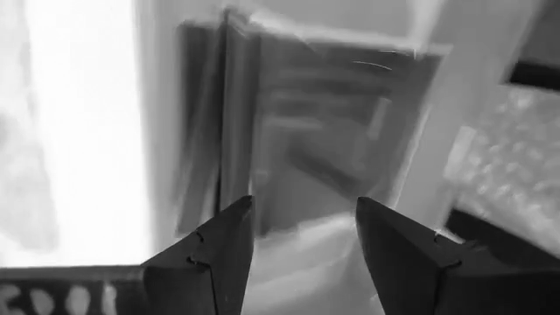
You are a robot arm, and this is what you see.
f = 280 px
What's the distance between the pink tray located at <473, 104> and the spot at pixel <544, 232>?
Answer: That's roughly 203.6 cm.
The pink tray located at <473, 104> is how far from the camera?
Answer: Somewhere near 16.7 cm.
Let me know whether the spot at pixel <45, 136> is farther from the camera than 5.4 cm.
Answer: yes
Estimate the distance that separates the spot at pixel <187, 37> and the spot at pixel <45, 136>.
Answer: 7.9 cm
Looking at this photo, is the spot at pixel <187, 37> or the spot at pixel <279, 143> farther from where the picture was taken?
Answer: My answer is the spot at pixel <279, 143>.
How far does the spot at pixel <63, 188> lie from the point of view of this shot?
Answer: The spot at pixel <63, 188> sits about 13.9 cm away.
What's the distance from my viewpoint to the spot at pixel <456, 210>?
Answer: Somewhere near 208.4 cm.
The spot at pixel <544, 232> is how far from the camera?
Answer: 159.7 cm from the camera.
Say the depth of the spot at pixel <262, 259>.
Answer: I'd estimate 22.5 cm.
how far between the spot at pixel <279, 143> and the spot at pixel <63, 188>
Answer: My estimate is 11.2 cm.
